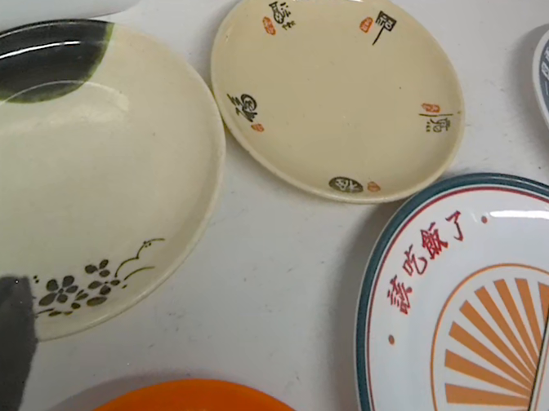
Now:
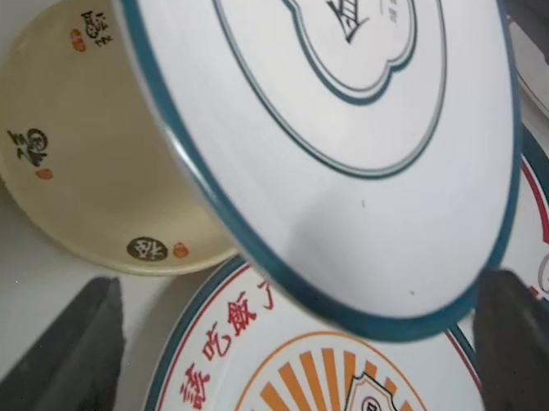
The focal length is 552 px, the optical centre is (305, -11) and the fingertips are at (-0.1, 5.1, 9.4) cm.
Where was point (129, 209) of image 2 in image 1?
[327, 154]
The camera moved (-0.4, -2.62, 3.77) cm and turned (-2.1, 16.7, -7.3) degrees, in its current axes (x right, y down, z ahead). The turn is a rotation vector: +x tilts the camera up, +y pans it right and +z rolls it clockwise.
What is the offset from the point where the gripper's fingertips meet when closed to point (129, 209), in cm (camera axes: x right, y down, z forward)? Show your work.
Same point in image 1: (327, 154)
Lens distortion: small
Corrected for the turn = (327, 154) rotated by (2.1, -16.7, 7.3) degrees = (143, 129)
Disparity in y = 129 - 209 = -80 px
Pixels from centre = 129 - (-11) = 140 px
Depth = (focal length * move down - pixels from centre * move ahead) / disparity = (552 * (-2.62) - 140 * 3.77) / (-80) = (-1446.24 - 527.8) / (-80) = -1974.04 / (-80) = 24.7 cm
Right of the camera ≈ -7.9 cm
Down from the camera ≈ 9.2 cm
From the fingertips = (right, down, depth) - fingertips = (-7.9, 9.2, 24.7) - (-0.1, 5.1, 9.4) = (-7.8, 4.1, 15.3) cm
Is that point where the fingertips would close? no
